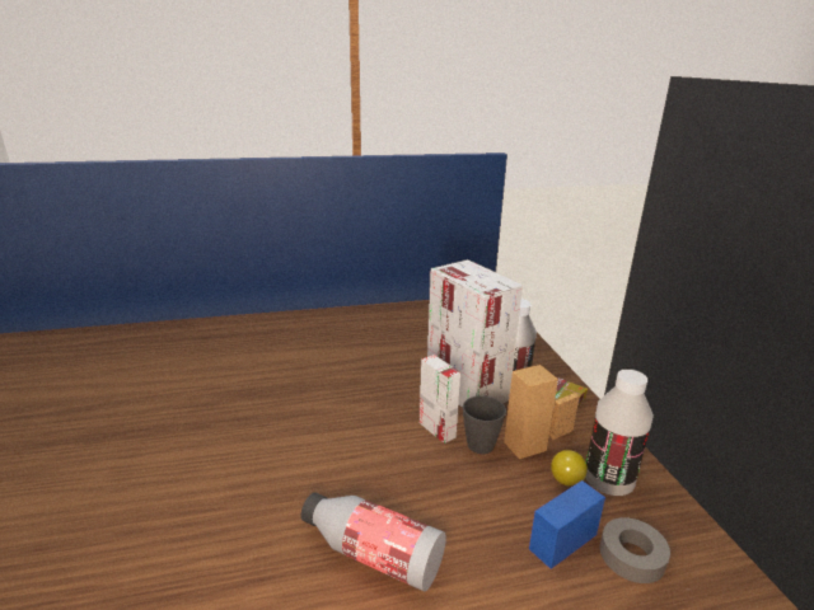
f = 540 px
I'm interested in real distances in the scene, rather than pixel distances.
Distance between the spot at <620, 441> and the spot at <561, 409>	10.7 centimetres
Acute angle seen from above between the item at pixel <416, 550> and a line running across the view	27 deg
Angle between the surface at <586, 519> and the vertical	1 deg
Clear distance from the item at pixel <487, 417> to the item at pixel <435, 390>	0.7 centimetres
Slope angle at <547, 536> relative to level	90 deg
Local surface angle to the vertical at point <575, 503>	90 deg
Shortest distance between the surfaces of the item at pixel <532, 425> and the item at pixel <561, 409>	2.1 centimetres
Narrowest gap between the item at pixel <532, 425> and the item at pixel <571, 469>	3.2 centimetres
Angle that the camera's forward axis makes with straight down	65 deg
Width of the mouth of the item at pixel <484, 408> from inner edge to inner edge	5.0 centimetres
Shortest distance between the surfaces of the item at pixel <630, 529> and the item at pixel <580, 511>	0.6 centimetres
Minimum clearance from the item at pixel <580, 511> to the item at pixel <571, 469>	3.6 centimetres
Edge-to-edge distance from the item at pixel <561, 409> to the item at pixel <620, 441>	5.4 centimetres
